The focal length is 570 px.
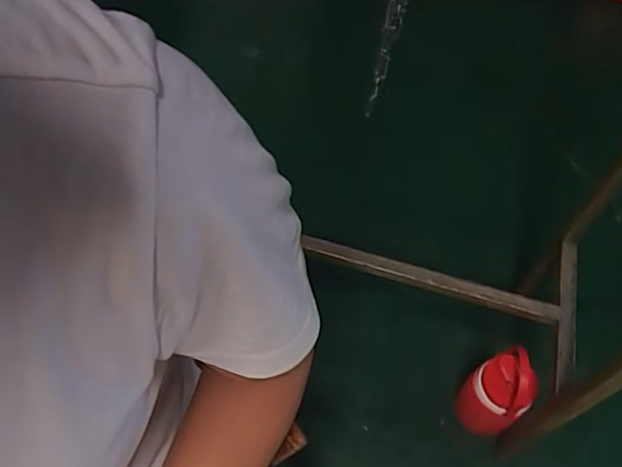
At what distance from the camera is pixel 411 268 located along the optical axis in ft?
3.59

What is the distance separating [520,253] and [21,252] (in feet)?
7.33

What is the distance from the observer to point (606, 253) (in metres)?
1.63

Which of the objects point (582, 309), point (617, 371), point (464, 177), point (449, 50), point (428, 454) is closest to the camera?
point (617, 371)

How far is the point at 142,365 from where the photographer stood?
0.23m

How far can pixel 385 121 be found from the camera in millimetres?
2260

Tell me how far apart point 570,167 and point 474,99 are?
41.2 cm

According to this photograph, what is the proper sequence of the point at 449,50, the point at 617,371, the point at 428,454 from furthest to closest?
the point at 449,50, the point at 428,454, the point at 617,371

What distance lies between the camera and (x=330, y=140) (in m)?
2.38

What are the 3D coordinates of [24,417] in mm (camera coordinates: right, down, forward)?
(-104, 67, 207)

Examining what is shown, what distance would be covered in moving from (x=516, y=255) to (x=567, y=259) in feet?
3.88

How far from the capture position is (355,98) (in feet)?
7.39

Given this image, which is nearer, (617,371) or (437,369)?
(617,371)

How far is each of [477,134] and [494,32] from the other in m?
0.36

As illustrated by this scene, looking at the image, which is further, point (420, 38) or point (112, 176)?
point (420, 38)

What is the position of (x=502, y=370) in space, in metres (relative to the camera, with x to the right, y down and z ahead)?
(0.383, 0.273, 1.138)

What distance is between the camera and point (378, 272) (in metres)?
1.11

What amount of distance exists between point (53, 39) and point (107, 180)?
1.66 inches

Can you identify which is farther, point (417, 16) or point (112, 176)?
point (417, 16)

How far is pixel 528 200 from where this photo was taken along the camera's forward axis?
2092 millimetres

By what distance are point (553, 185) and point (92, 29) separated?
6.665ft

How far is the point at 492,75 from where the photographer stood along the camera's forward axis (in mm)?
1996

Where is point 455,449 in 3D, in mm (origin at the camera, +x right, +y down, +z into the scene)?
(308, 462, 1222)
